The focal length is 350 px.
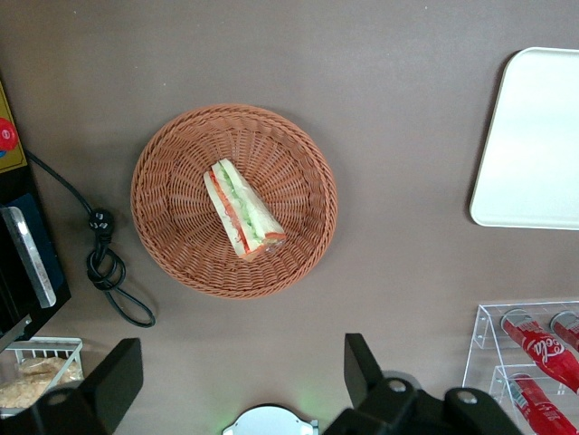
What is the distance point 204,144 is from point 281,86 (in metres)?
0.139

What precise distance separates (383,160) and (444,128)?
0.102 metres

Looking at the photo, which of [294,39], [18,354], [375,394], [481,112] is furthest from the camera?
[18,354]

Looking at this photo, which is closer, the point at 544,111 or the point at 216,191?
the point at 216,191

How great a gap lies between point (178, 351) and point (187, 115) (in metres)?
0.439

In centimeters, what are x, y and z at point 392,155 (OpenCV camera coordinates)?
(15.4, -10.2, 53.7)

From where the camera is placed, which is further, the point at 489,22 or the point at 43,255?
the point at 43,255

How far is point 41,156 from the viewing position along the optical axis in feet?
1.707

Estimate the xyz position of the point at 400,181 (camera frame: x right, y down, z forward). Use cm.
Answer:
(17.1, -6.3, 55.3)

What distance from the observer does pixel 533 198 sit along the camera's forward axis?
1.864 ft

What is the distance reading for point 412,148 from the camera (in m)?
0.534

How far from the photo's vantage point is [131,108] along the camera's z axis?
50.0cm

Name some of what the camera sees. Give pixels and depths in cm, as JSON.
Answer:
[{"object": "sandwich", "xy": [242, 209], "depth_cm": 46.0}, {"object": "basket", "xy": [173, 217], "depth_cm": 54.9}, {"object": "tray", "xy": [535, 144], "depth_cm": 53.6}]

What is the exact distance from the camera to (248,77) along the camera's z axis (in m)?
0.490

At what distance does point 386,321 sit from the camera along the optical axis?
0.648 metres

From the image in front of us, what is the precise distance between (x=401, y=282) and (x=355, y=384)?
521mm

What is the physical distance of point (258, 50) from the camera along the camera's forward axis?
0.479m

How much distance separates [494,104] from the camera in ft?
1.689
